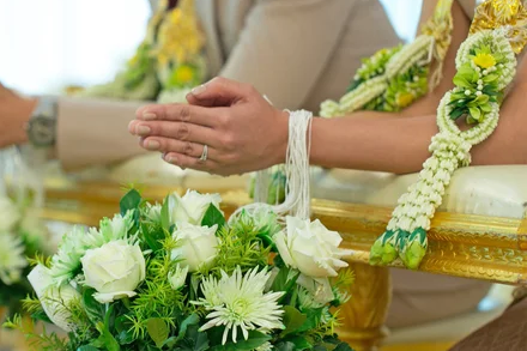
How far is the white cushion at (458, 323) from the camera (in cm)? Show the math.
Edge pixels: (385, 343), (513, 287)
True size ≈ 18.6 cm
Size in pixels = √((513 - 385)² + (343 - 287)²) = 140 px
Focal length ≈ 2040 px
Distance from the camera = focal length × true size / size in pixels = 2040 × 18.6 / 140 = 271.0 cm
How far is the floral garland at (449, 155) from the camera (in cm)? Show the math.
Edge pixels: (503, 28), (400, 263)
True size ≈ 25.8 cm
Size in pixels = √((503 - 400)² + (263 - 28)²) = 257 px
Distance from the camera = focal length × true size / size in pixels = 2040 × 25.8 / 257 = 204.8 cm
